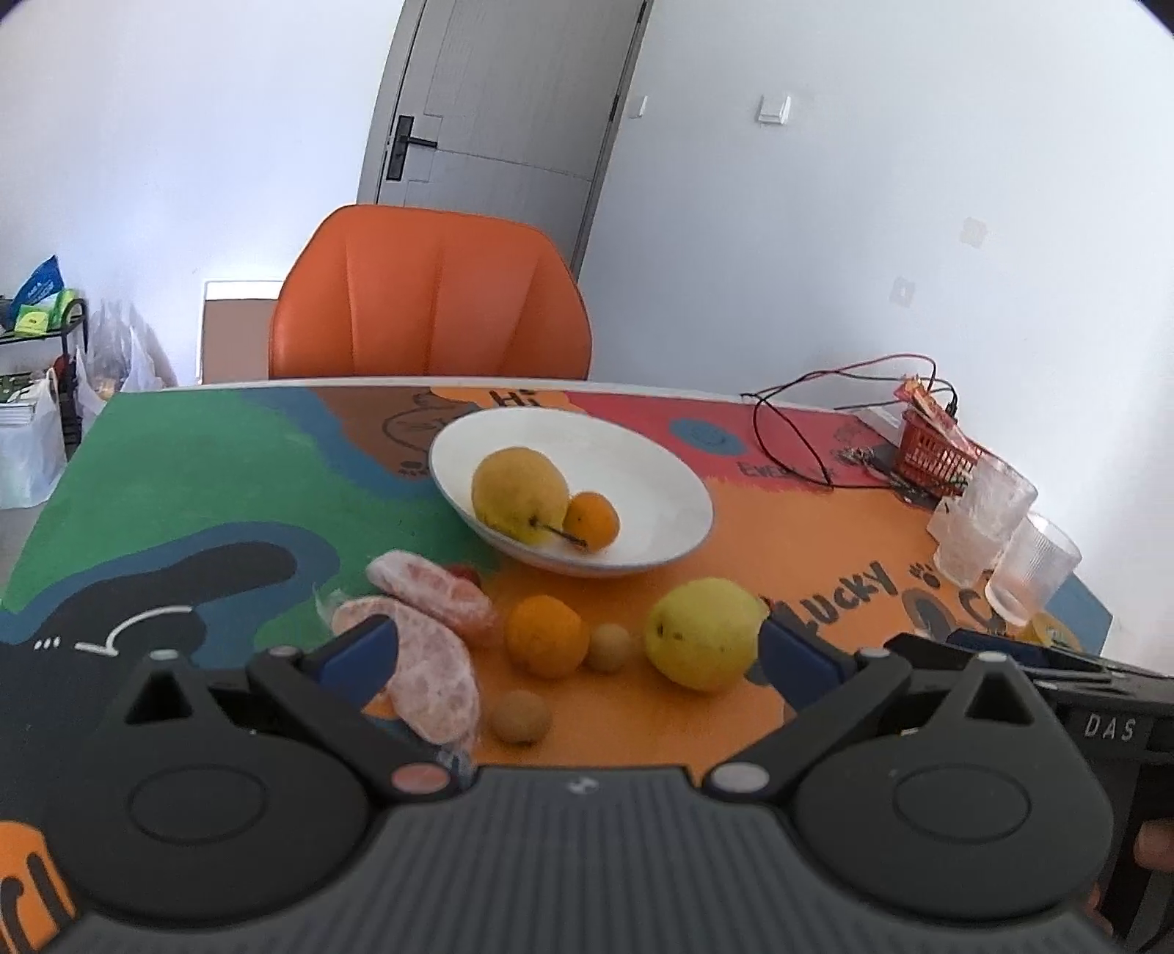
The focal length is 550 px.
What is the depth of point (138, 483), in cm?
30.1
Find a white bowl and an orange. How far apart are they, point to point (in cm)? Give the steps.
White bowl: pixel (661, 470), depth: about 43.9 cm
Orange: pixel (593, 519), depth: about 33.3 cm
Difference across the image: about 6.7 cm
Depth difference = 43.9 - 33.3 = 10.6 cm
Straight-line distance = sqrt(difference across the image^2 + depth difference^2) = sqrt(6.7^2 + 10.6^2) = 12.5 cm
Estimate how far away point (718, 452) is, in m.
0.588
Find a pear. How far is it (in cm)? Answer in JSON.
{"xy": [518, 496], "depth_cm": 30.8}
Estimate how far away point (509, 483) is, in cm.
31.4
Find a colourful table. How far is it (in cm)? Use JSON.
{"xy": [221, 470], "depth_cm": 34.4}
